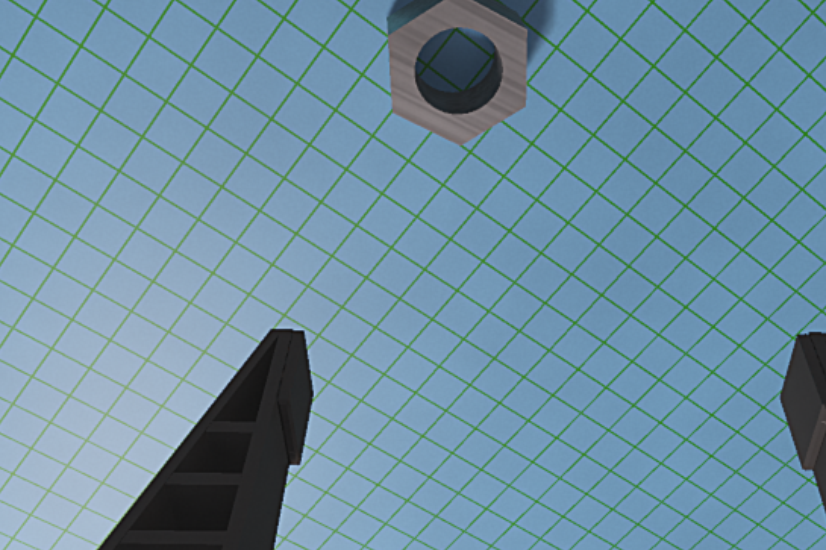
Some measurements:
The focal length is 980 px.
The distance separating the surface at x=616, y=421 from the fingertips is 16.2 cm.
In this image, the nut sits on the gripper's left.
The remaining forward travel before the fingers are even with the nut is 10.5 cm.
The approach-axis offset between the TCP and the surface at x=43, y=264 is 9.5 cm.
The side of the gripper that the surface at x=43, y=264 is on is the left.
